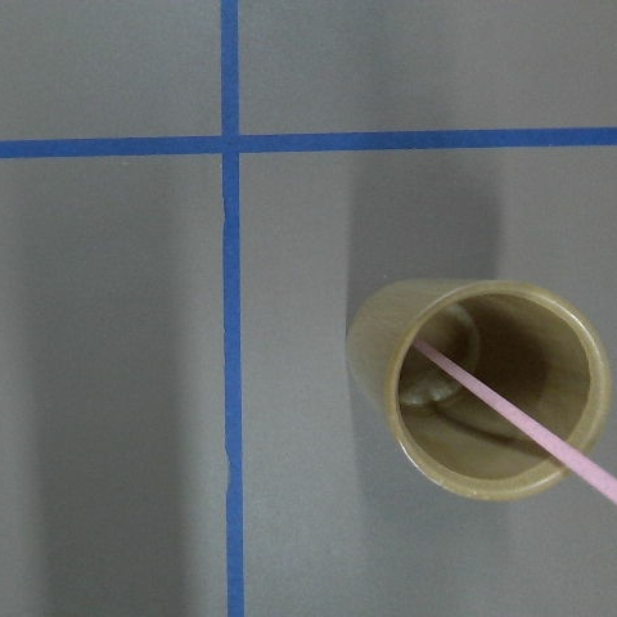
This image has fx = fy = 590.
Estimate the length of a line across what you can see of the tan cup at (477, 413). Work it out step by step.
Real span ≈ 8.0 cm
Edge pixels: (476, 497), (480, 280)
Span in pixels = √((480 - 476)² + (497 - 280)²) = 217 px
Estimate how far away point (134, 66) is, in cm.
34.3
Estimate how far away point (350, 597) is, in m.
0.359
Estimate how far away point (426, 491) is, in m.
0.353
